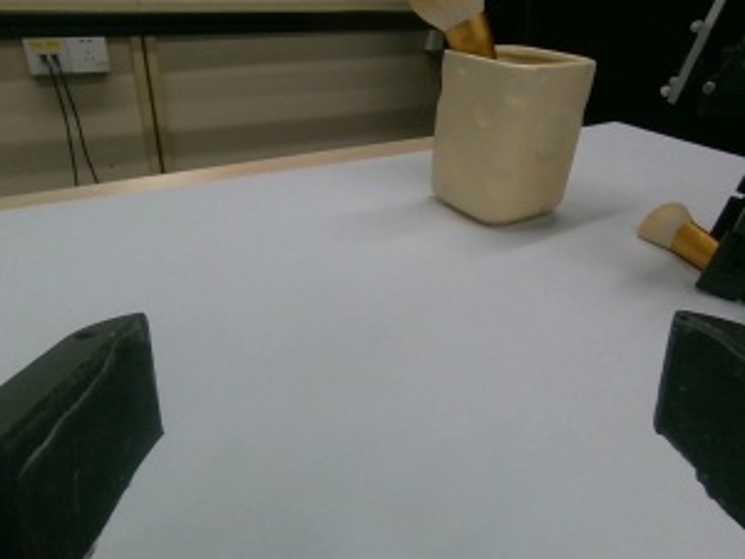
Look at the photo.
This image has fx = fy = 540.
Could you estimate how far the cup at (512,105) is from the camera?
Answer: 13 in.
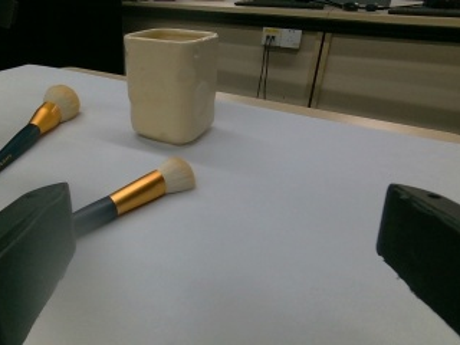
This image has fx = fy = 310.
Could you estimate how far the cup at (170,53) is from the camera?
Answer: 11 in.
